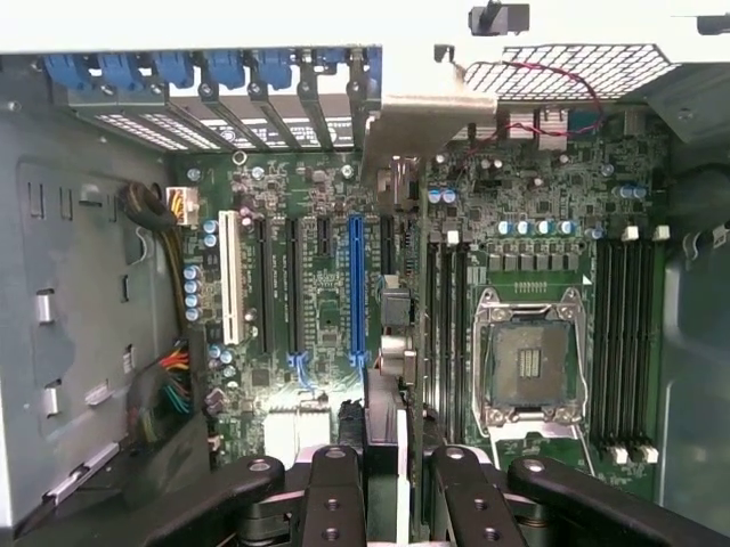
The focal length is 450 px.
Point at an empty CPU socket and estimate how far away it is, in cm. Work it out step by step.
Location: (532, 365)
Edges: (529, 302), (529, 417)
Span in pixels = 417 - 302 = 115 px
Physical span: about 7.8 cm
Depth = focal length * physical span / span in pixels = 450 * 7.8 / 115 = 30.5 cm
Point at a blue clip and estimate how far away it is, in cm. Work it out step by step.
Location: (228, 68)
Edges: (208, 71), (243, 68)
Span in pixels = sqrt((243 - 208)^2 + (71 - 68)^2) = 35 px
Physical span: about 1.4 cm
Depth = focal length * physical span / span in pixels = 450 * 1.4 / 35 = 18.0 cm
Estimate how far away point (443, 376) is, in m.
0.302
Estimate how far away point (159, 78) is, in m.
0.179
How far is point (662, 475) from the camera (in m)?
0.304
